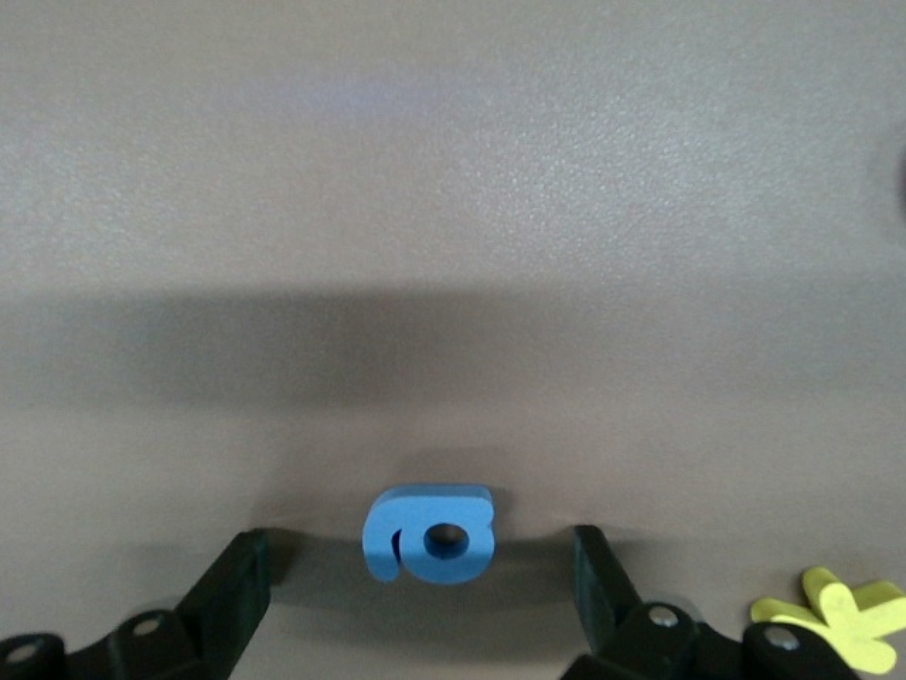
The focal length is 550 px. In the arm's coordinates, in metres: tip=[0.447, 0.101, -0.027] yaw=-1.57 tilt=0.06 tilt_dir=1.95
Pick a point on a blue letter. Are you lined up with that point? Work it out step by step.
Blue letter: at (429, 536)
Where the gripper would land: (420, 541)
Offset right in the image ≈ 0.005 m
Offset up in the image ≈ 0.015 m
Image right, in the arm's axes = (cos(yaw), sin(yaw)) = (cos(-1.57), sin(-1.57)) = (0.001, -1.000)
Image up, in the arm's axes = (-sin(yaw), cos(yaw)) = (1.000, 0.001)
Move = offset right * image right + offset up * image up = 0.005 * (0.001, -1.000) + 0.015 * (1.000, 0.001) = (0.015, -0.005) m
New position = tip + move = (0.447, 0.101) + (0.015, -0.005) = (0.462, 0.096) m
Distance to move = sqrt(0.015^2 + (-0.005)^2) = 0.016 m
Lined up (within 0.02 m)? 0.016 < 0.02, so yes
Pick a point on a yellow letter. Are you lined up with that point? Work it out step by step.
Yellow letter: at (835, 615)
Where the gripper would land: (420, 541)
Offset right in the image ≈ 0.103 m
Offset up in the image ≈ -0.002 m
Image right, in the arm's axes = (cos(yaw), sin(yaw)) = (cos(-1.57), sin(-1.57)) = (0.001, -1.000)
Image up, in the arm's axes = (-sin(yaw), cos(yaw)) = (1.000, 0.001)
Move = offset right * image right + offset up * image up = 0.103 * (0.001, -1.000) + (-0.002) * (1.000, 0.001) = (-0.002, -0.103) m
New position = tip + move = (0.447, 0.101) + (-0.002, -0.103) = (0.445, -0.002) m
Distance to move = sqrt((-0.002)^2 + (-0.103)^2) = 0.103 m
Lined up (within 0.02 m)? 0.103 >= 0.02, so no
